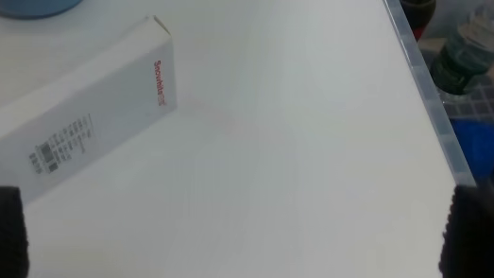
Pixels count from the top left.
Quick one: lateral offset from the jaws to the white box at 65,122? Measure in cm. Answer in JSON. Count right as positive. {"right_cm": -9.7}
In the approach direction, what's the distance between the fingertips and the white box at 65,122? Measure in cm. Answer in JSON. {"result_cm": 23.0}
